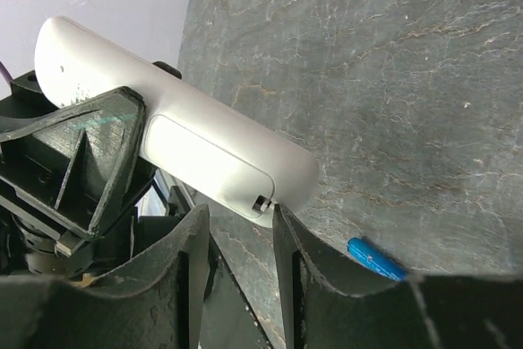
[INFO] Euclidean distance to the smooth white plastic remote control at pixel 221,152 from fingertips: 2.7 cm
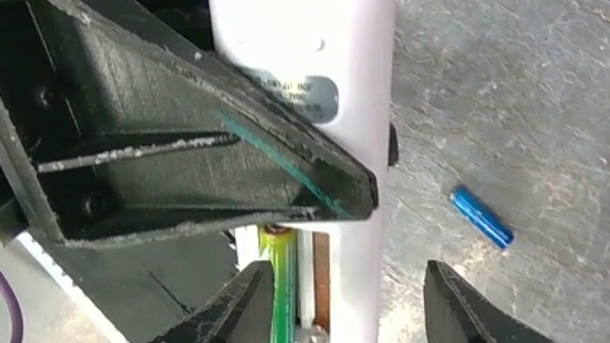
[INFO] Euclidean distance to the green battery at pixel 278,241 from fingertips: 2.3 cm
